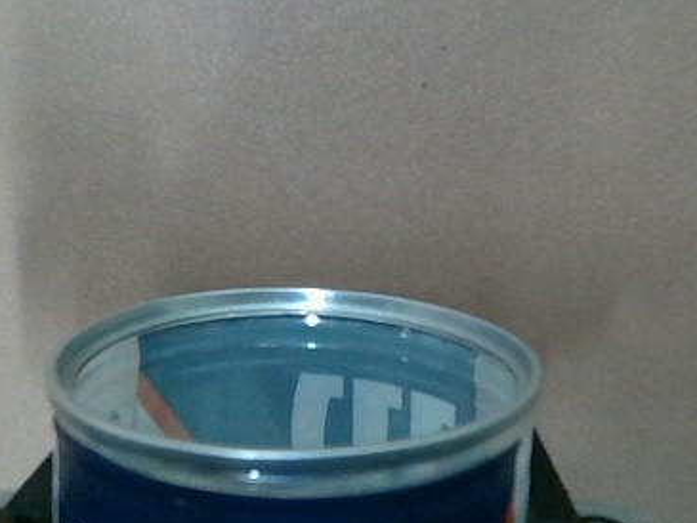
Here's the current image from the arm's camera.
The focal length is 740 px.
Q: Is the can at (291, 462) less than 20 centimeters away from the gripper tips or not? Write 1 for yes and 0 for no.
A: 1
